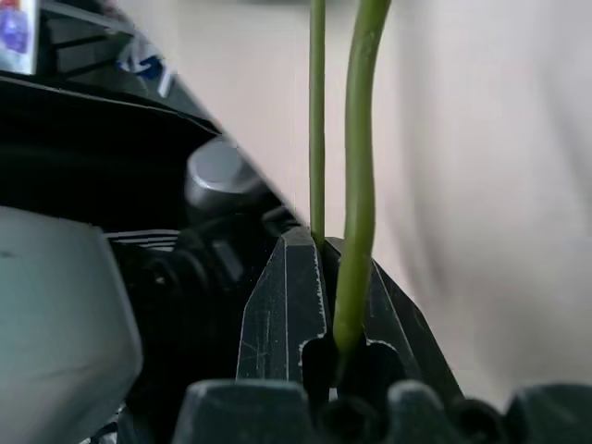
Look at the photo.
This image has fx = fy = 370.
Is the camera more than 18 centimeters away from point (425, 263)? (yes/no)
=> No.
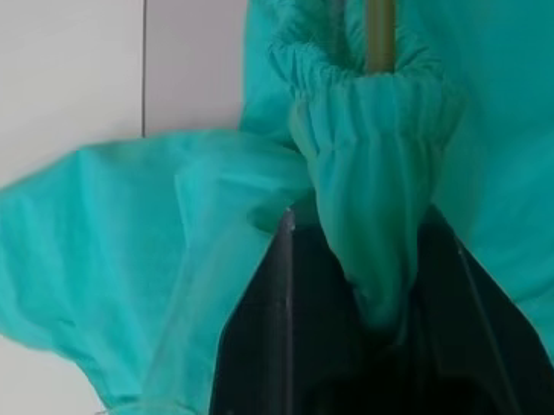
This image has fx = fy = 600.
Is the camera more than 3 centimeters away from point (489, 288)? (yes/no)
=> Yes.
